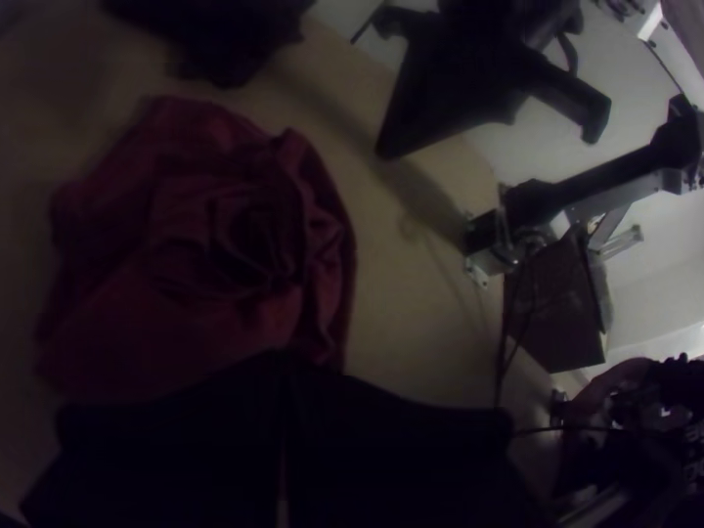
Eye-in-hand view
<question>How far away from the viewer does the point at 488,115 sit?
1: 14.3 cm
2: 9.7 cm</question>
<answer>1</answer>
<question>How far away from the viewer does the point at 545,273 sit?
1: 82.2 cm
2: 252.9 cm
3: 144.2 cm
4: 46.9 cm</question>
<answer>1</answer>
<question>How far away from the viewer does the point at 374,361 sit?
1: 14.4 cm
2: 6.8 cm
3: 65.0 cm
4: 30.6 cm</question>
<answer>4</answer>
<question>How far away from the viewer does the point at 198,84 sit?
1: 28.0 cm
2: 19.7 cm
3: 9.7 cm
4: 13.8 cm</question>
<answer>1</answer>
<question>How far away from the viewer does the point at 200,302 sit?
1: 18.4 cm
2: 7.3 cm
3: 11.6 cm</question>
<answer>1</answer>
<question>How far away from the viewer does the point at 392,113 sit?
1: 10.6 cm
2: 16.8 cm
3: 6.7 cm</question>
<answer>2</answer>
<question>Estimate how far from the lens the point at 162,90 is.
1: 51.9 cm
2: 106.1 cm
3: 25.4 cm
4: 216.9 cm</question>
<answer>3</answer>
